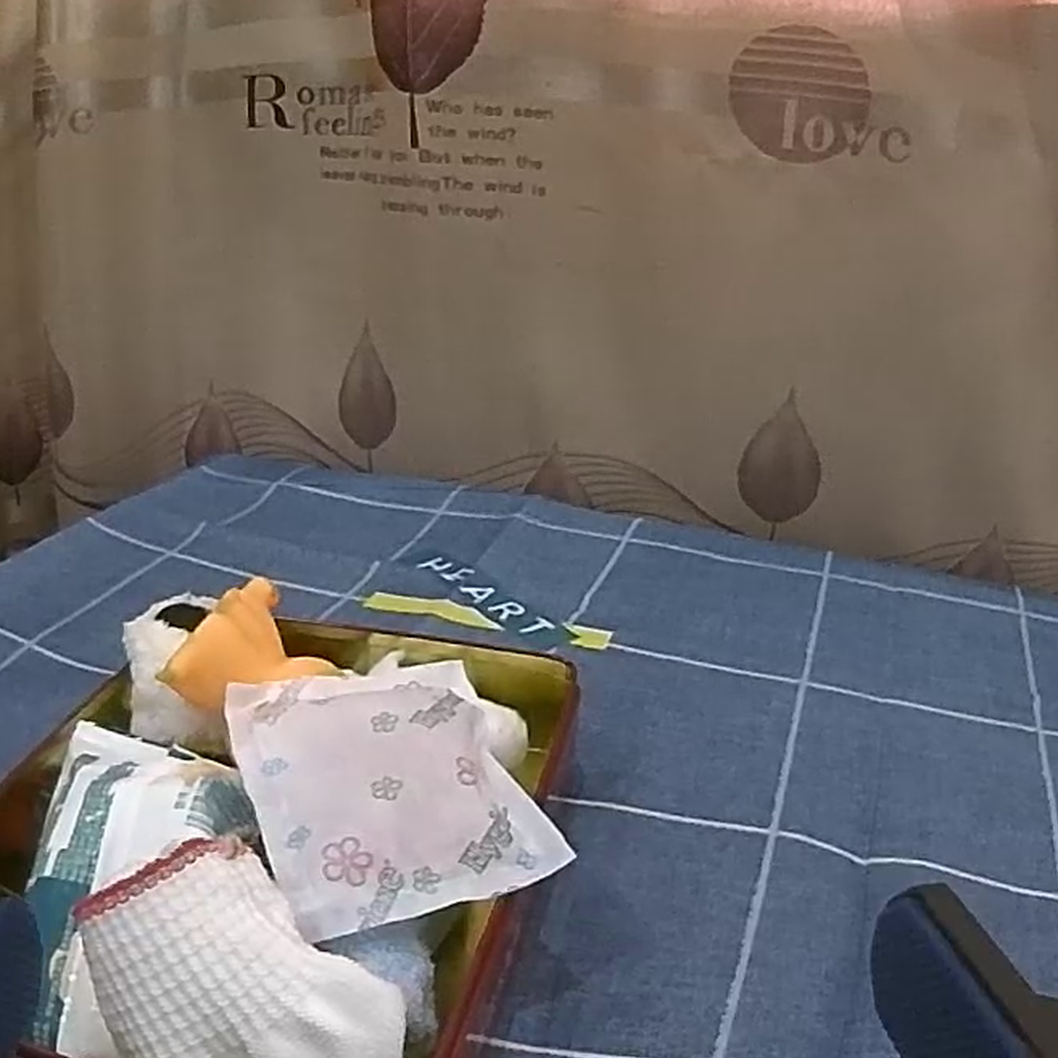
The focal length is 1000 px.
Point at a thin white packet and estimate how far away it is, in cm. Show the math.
Position in the image: (385, 802)
Endpoints: (258, 818), (493, 756)
Span in pixels = √((493 − 258)² + (818 − 756)²) = 243 px
True span ≈ 7.3 cm
Distance = focal length × true span / span in pixels = 1000 × 7.3 / 243 = 30.0 cm
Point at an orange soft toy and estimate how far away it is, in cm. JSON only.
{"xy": [234, 641], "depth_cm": 32.8}
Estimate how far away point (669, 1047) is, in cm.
27.3
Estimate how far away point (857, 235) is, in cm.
51.3
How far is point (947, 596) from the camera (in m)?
0.543
